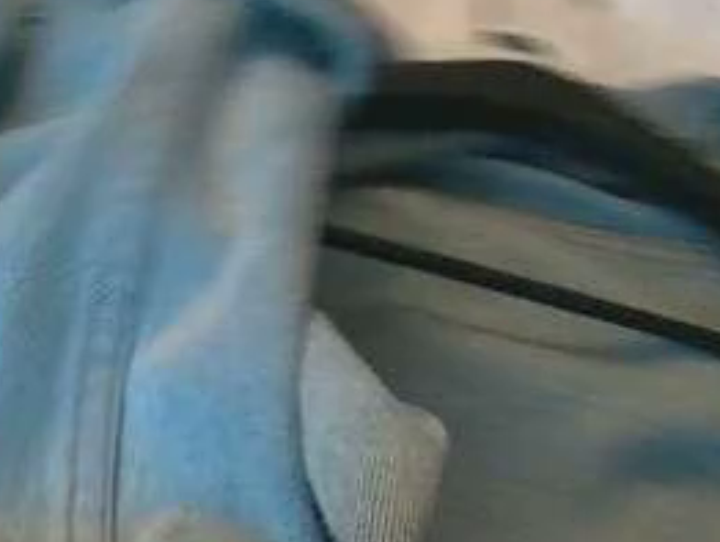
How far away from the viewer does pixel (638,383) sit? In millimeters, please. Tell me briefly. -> Somewhere near 396 millimeters.
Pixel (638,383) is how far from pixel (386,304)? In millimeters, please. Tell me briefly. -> About 97 millimeters apart.
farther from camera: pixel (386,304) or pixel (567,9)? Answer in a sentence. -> My answer is pixel (567,9).
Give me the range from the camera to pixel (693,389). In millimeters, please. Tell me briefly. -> Somewhere near 402 millimeters.
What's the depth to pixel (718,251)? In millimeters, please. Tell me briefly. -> Estimated at 475 millimeters.
